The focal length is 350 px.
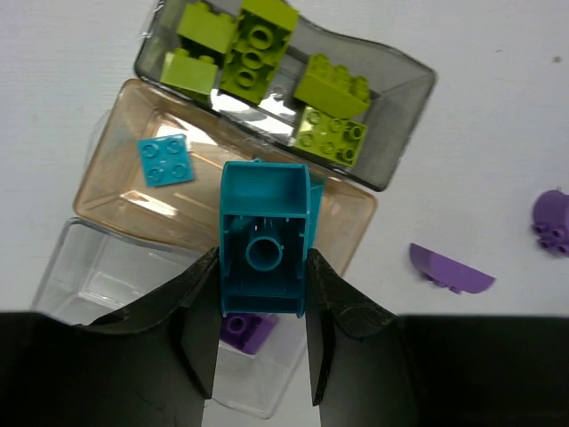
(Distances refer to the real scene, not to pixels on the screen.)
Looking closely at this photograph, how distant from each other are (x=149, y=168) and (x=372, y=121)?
16.1 cm

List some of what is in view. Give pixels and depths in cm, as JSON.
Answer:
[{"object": "orange tray", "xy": [110, 173], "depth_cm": 21.7}, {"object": "grey tray", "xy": [402, 110], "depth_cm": 22.5}, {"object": "cyan brick", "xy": [263, 209], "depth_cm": 13.4}]

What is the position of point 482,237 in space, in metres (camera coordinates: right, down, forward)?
(0.180, 0.018, 0.305)

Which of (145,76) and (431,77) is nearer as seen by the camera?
(145,76)

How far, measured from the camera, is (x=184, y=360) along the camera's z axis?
81 millimetres

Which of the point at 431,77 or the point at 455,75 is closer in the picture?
the point at 431,77

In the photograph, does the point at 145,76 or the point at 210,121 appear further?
the point at 210,121

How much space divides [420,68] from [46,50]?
242 mm

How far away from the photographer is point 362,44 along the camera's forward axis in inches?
8.28

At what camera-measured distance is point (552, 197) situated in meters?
0.298

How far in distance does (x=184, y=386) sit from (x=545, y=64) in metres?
0.364

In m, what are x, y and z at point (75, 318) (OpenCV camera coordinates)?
(-0.153, 0.077, 0.261)

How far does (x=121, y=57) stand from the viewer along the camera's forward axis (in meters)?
0.238

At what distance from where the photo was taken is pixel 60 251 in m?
0.189

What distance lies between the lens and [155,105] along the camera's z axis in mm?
237

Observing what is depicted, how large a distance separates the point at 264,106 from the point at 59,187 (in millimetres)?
158

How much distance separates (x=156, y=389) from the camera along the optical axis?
65 millimetres

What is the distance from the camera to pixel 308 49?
23.8cm
